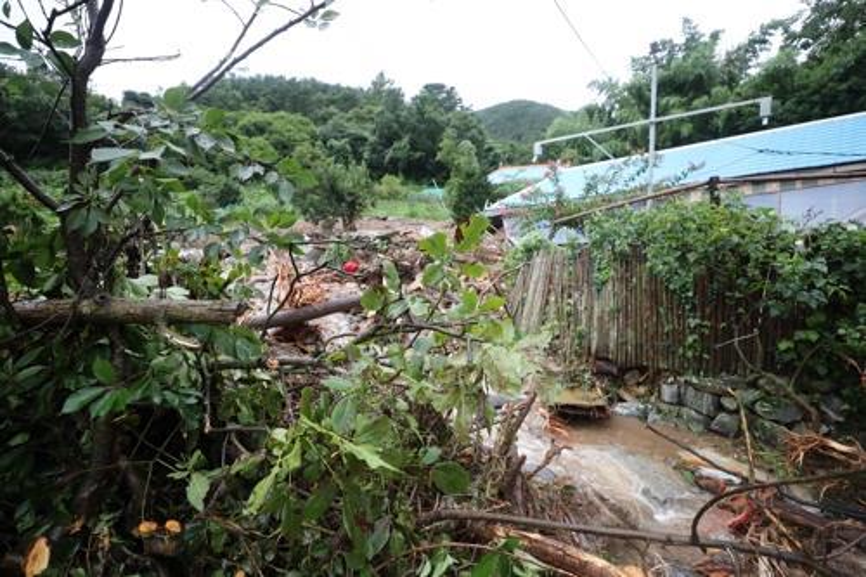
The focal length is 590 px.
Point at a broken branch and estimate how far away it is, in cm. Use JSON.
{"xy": [615, 534], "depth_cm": 232.8}
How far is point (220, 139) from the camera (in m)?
2.330
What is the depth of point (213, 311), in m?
2.269
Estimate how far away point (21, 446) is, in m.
2.398
